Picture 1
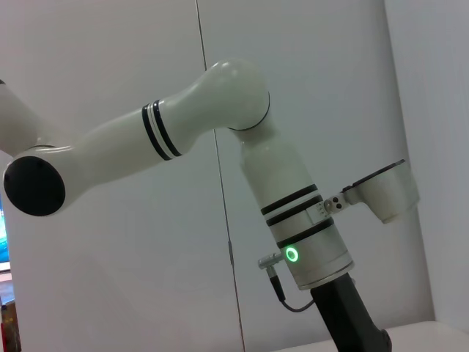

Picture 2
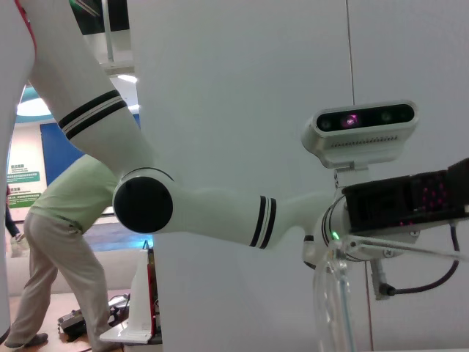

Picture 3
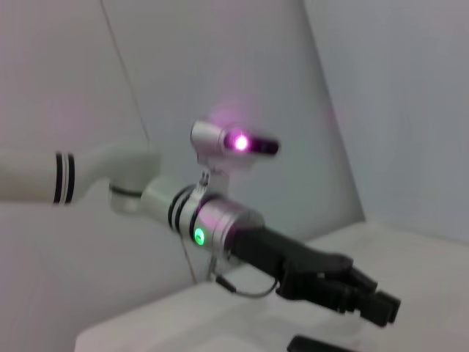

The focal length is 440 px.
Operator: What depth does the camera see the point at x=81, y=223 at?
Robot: 78.2 centimetres.
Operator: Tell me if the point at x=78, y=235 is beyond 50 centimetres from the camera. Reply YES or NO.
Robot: YES.
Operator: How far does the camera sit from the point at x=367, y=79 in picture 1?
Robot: 84.9 centimetres.
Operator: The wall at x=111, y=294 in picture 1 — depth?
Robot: 78.3 centimetres.
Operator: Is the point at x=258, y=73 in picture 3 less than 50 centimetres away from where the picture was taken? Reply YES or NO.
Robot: NO.
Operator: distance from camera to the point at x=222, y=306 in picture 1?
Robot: 81.1 centimetres.
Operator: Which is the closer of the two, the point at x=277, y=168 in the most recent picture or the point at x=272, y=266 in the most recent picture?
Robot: The point at x=272, y=266 in the most recent picture.
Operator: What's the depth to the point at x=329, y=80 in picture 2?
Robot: 74.1 centimetres.
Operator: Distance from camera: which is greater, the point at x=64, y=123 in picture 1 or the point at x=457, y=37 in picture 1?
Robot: The point at x=64, y=123 in picture 1.
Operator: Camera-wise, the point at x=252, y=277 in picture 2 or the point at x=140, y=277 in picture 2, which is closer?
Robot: The point at x=252, y=277 in picture 2.
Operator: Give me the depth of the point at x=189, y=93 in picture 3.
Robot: 80.6 centimetres.
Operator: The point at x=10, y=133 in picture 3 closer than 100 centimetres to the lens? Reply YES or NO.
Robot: YES.
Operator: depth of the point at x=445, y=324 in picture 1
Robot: 83.7 centimetres.
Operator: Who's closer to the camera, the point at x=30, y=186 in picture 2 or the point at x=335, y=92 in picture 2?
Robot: The point at x=335, y=92 in picture 2.
